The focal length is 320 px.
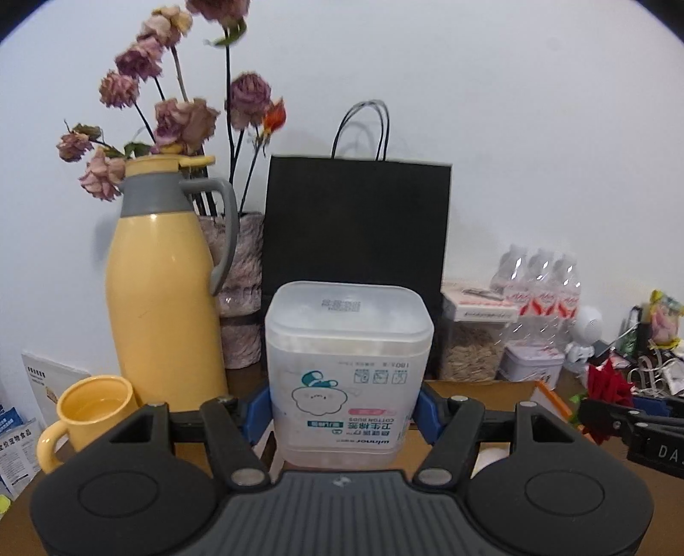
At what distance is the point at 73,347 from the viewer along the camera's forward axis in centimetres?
61.5

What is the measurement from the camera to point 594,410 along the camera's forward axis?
142 millimetres

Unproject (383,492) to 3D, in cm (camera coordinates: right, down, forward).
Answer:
(0.8, 3.5, 5.4)

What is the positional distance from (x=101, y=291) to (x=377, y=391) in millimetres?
720

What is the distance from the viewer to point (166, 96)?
0.433 meters

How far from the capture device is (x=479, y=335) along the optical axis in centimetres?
43.5

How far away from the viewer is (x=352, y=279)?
16.90 inches

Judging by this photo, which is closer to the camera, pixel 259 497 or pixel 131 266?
pixel 259 497

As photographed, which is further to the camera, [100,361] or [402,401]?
[100,361]

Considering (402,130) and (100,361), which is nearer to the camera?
(402,130)

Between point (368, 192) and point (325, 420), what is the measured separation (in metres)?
0.345

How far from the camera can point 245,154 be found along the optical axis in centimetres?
47.4

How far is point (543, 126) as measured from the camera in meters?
0.430

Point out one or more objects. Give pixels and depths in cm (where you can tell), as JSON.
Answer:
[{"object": "yellow mug", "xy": [92, 417]}, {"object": "rose", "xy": [605, 391], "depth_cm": 14.6}, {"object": "yellow thermos", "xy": [165, 291], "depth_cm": 28.0}, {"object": "open orange cardboard box", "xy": [552, 400], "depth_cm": 30.3}, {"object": "clear plastic cotton-bud box", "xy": [349, 368]}, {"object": "black paper bag", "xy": [357, 239], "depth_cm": 41.4}]

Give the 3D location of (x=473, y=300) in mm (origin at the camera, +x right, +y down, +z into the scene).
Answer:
(176, -12, 402)

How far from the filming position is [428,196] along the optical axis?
0.382 meters

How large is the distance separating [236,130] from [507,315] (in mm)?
411
